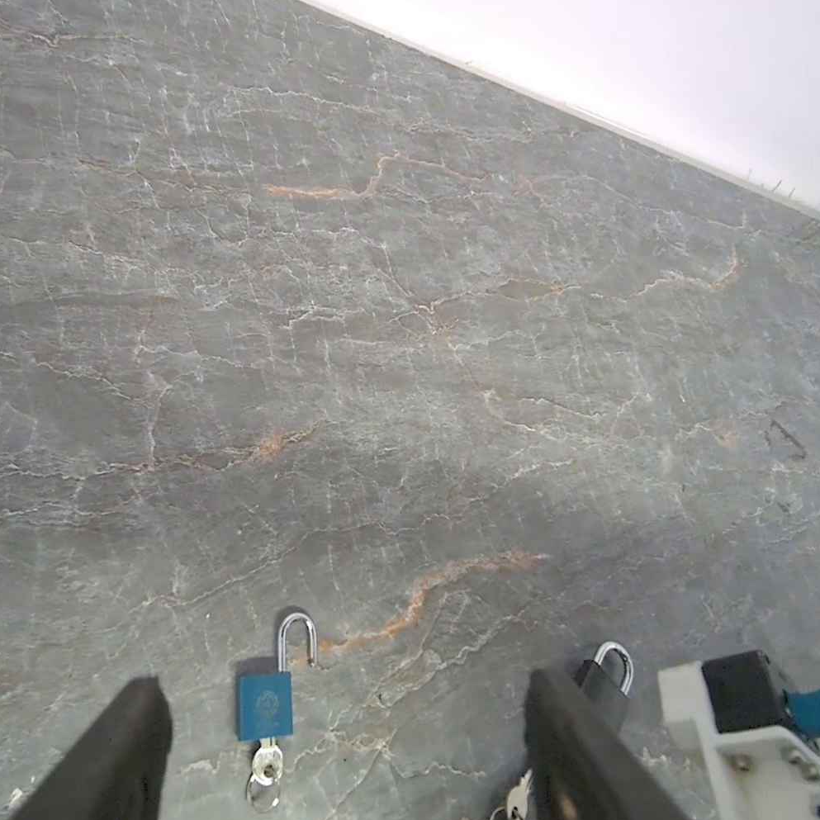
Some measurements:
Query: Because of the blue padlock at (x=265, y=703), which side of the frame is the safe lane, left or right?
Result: right
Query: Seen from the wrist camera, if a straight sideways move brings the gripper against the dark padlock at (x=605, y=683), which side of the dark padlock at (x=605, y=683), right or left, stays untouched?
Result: right
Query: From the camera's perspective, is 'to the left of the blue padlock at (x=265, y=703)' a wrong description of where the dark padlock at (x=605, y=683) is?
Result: yes
